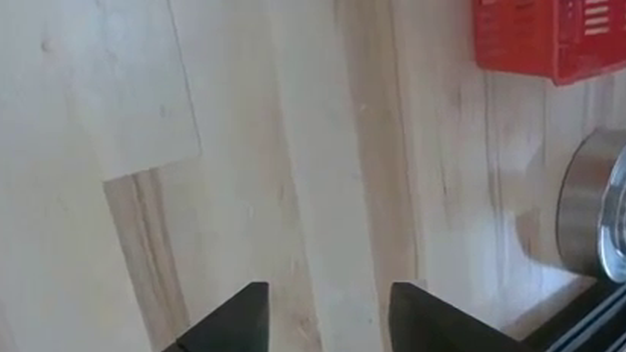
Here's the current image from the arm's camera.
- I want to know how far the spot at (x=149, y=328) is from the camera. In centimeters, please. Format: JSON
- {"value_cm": 20.2}
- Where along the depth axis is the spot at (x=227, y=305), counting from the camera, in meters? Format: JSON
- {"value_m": 0.089}
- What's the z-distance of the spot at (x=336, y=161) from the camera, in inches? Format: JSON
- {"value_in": 10.1}
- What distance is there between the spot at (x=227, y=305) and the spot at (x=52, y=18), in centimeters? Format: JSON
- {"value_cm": 13.6}
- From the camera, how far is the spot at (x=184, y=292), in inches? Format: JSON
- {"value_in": 8.3}
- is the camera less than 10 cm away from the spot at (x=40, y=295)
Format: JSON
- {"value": false}
